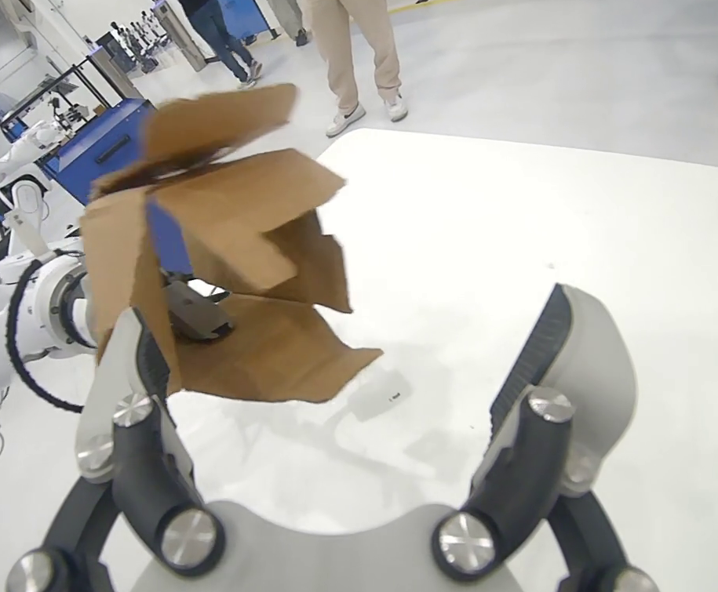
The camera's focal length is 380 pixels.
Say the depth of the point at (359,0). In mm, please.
Around 1616 millimeters.

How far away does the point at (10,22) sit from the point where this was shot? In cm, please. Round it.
Around 423 centimeters.

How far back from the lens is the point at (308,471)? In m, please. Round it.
Around 0.37 meters.

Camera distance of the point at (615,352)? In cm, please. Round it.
Around 8 centimeters.

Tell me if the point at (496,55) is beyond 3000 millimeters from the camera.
No.

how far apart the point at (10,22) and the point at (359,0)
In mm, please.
Around 5996 millimeters.

